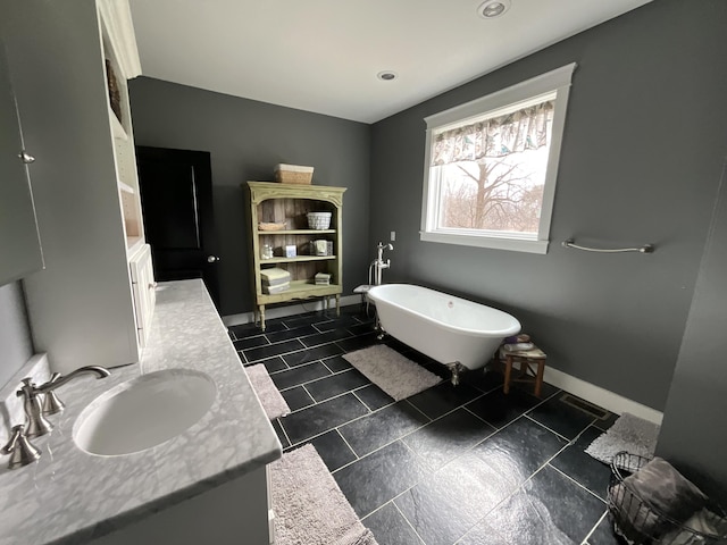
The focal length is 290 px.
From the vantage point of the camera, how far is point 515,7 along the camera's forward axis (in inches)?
71.0

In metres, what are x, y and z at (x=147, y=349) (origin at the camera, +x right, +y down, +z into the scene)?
(-0.91, 0.32, 1.24)

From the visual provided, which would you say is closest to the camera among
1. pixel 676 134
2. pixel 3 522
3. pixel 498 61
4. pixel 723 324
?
pixel 3 522

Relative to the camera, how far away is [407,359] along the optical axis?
2.81 metres

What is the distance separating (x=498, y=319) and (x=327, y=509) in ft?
6.23

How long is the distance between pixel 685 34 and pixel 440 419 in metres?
2.70

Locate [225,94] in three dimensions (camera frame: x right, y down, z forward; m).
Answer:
(-1.50, -1.93, 3.19)

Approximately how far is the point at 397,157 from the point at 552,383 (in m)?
3.00

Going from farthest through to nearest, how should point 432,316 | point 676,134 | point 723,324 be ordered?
point 432,316, point 676,134, point 723,324

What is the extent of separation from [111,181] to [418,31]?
214cm

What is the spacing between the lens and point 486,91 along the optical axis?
8.82ft

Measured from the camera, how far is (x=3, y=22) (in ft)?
2.63

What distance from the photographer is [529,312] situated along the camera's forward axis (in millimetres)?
2527

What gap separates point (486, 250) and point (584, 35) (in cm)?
166

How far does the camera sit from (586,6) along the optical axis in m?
1.79

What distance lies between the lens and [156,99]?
289 centimetres

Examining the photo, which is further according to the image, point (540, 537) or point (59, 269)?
point (540, 537)

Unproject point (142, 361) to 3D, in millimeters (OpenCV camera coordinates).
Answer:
(-843, 340, 1125)

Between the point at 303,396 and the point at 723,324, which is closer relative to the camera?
the point at 723,324

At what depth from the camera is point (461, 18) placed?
6.28 feet

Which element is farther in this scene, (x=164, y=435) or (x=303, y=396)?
(x=303, y=396)

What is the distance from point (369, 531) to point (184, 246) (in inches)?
112

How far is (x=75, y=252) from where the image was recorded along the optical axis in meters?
0.96
